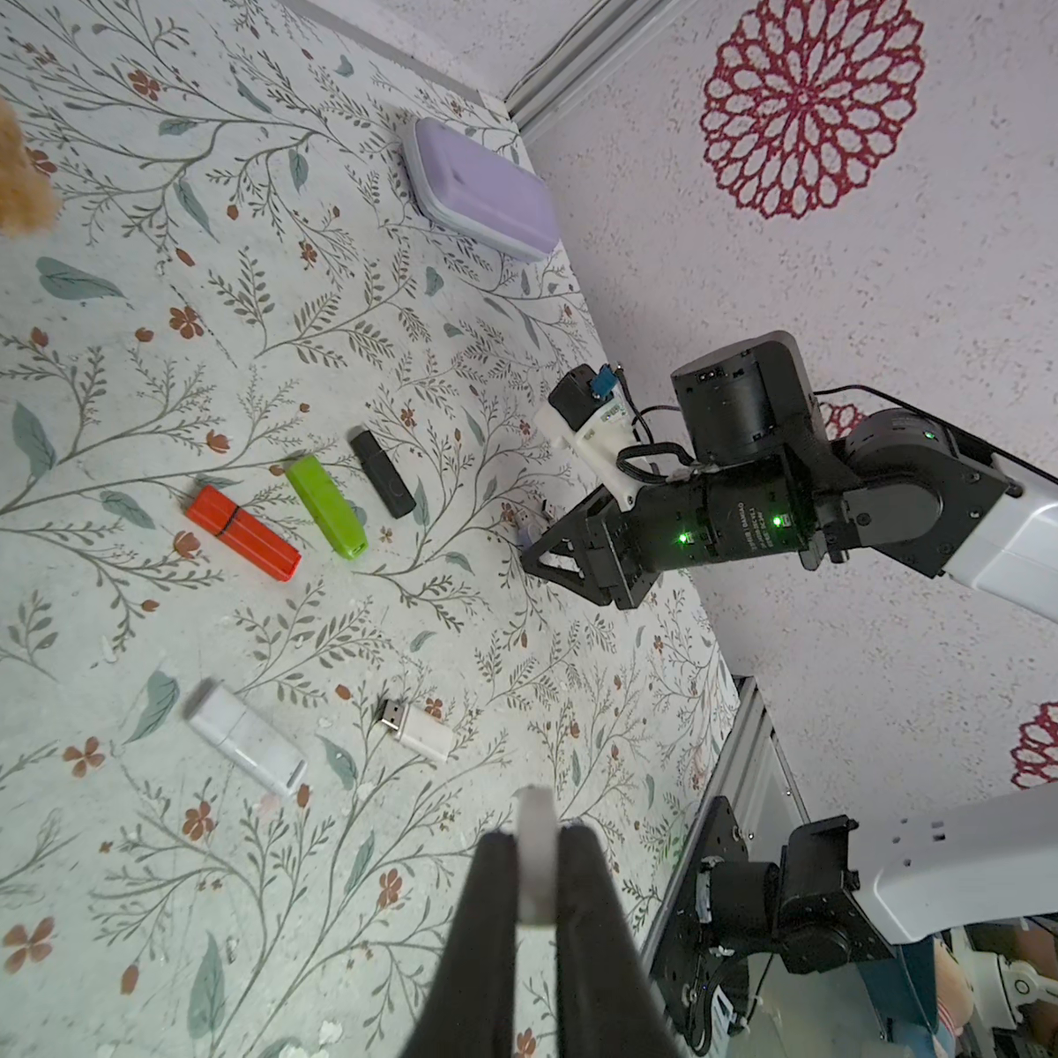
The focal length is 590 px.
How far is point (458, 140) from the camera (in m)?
0.506
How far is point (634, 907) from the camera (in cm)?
44.7
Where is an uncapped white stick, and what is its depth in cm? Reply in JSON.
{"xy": [419, 729], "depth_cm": 32.1}
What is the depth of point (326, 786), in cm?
28.1
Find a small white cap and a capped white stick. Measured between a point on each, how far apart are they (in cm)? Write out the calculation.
Small white cap: pixel (536, 857), depth ≈ 8.4 cm
Capped white stick: pixel (246, 742), depth ≈ 25.2 cm
Offset in the image plane ≈ 13.4 cm
Depth offset = 25.2 - 8.4 = 16.8 cm
Distance = √(offset in the image plane² + depth offset²) = √(13.4² + 16.8²) = 21.5 cm
